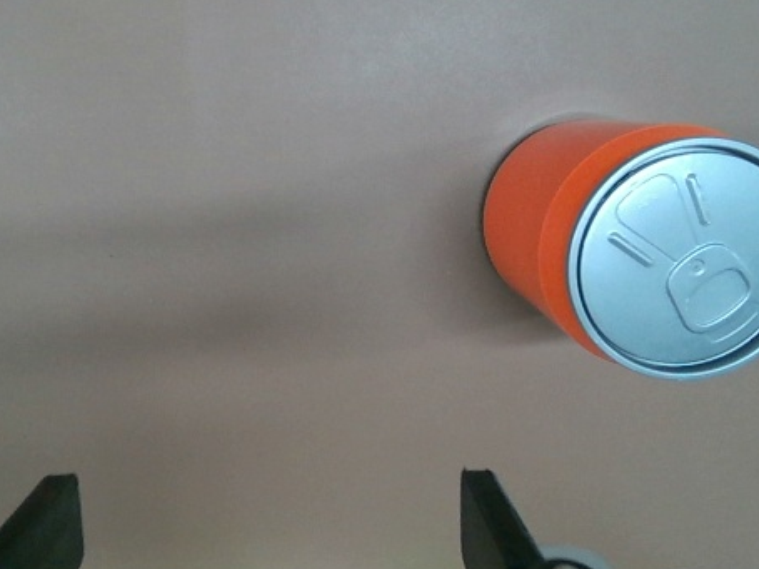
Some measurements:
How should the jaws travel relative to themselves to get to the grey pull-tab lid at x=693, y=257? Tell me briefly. Travel 0.26 m to the right, 0.02 m up and 0.26 m forward.
